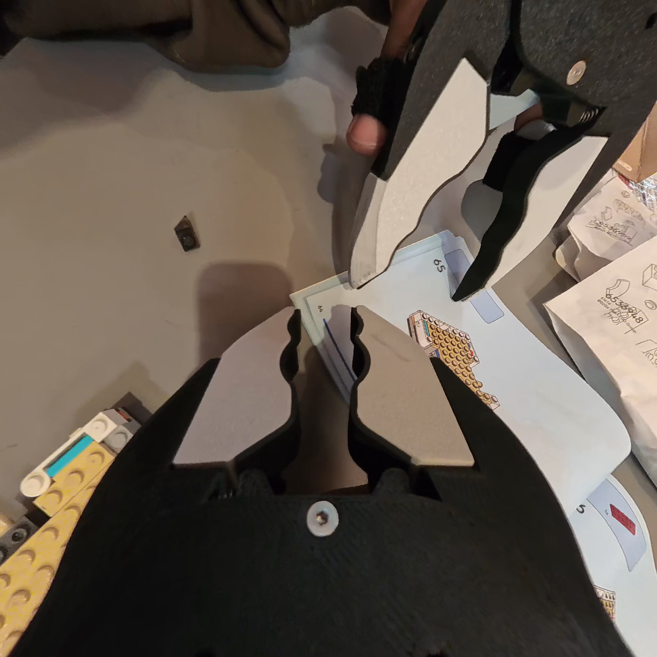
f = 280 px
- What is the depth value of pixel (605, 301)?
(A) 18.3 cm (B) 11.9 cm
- (A)
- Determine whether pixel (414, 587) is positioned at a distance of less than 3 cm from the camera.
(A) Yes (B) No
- (B)
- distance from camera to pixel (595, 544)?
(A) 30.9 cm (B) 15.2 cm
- (B)
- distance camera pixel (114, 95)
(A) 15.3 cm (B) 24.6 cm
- (A)
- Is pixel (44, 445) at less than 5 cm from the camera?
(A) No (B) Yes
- (A)
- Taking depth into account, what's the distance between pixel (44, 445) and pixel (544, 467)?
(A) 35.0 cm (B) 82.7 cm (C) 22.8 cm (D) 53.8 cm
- (C)
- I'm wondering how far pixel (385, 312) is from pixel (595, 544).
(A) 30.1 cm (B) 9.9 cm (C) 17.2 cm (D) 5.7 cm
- (C)
